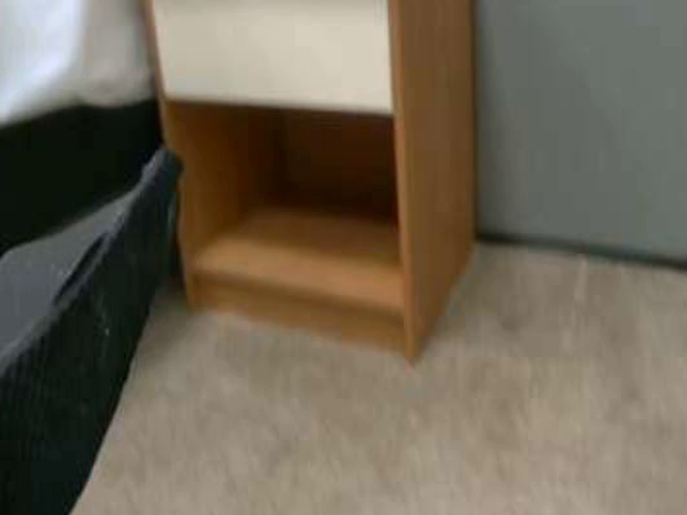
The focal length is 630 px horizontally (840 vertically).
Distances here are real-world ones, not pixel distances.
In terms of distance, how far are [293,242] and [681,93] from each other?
58.6 centimetres

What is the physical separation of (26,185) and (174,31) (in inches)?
8.79

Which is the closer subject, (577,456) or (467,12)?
(577,456)

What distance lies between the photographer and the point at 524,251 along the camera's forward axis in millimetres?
1009

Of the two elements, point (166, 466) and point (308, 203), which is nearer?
point (166, 466)

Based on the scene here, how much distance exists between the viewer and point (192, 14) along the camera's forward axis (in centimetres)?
80.7

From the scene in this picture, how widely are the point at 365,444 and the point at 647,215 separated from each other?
1.680 ft

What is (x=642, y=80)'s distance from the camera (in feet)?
2.781

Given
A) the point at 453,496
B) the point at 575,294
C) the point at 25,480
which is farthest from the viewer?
the point at 575,294

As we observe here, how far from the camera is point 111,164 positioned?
0.864m

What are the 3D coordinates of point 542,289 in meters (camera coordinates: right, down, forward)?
(0.298, 0.036, 0.923)

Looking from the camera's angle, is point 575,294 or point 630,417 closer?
point 630,417

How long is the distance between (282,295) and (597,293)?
1.491ft

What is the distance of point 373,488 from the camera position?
26.46 inches

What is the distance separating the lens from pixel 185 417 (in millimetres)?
795

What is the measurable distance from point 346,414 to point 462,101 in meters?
0.387

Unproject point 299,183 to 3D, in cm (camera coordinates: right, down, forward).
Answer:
(-7.5, -10.1, 115.6)

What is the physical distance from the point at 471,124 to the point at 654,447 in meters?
0.456

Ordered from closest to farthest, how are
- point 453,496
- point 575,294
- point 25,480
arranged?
point 25,480
point 453,496
point 575,294

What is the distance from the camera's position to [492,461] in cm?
67.8

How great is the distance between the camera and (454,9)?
2.807 feet

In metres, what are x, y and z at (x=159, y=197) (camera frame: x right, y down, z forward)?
(-0.032, -0.008, 0.114)

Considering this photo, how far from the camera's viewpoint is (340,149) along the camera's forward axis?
109.8 cm
